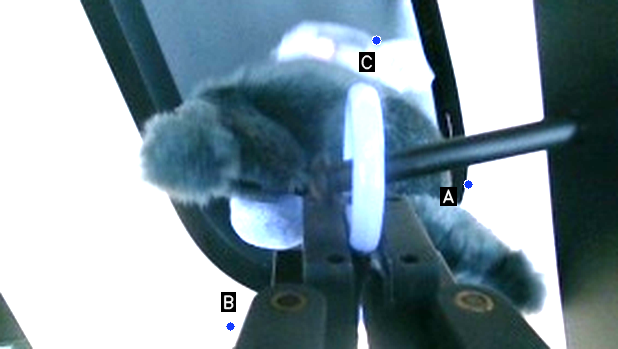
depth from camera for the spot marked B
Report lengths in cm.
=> Roughly 31 cm
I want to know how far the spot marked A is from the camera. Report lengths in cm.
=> Roughly 27 cm
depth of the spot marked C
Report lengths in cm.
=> Roughly 25 cm
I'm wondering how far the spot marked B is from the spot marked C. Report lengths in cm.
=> Roughly 20 cm
